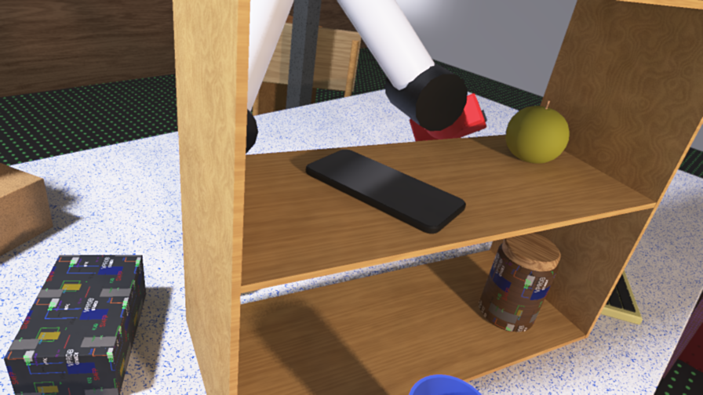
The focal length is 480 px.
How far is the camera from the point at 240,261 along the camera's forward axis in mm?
330

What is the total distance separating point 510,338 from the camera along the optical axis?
2.111 ft

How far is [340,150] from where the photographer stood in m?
0.565

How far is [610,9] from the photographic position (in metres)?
0.585

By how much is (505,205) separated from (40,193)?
0.623 meters

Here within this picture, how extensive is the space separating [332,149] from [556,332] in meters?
0.402

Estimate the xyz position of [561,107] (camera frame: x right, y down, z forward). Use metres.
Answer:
(0.287, -0.123, 0.662)

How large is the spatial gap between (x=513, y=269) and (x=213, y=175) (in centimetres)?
41.2

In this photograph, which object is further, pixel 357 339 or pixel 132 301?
pixel 357 339

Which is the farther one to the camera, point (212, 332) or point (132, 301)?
point (132, 301)

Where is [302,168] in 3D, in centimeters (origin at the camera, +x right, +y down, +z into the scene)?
(-5.2, -3.1, 51.2)

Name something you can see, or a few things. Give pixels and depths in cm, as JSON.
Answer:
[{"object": "box", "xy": [79, 327], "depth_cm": 48.6}, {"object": "phone", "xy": [387, 190], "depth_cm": 47.9}, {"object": "jar", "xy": [519, 281], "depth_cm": 60.9}]

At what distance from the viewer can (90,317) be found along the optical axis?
499 millimetres

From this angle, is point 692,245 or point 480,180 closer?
point 480,180

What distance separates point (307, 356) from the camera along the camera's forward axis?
1.866 feet

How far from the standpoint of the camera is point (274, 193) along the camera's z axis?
45.8cm

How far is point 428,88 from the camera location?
61.2cm

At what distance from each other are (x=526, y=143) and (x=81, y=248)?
24.29 inches
